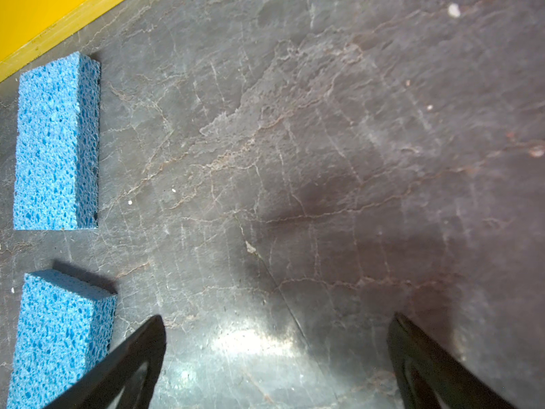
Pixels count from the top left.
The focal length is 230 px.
the blue sponge at column 56, row 185 separation from fingertips	18 cm.
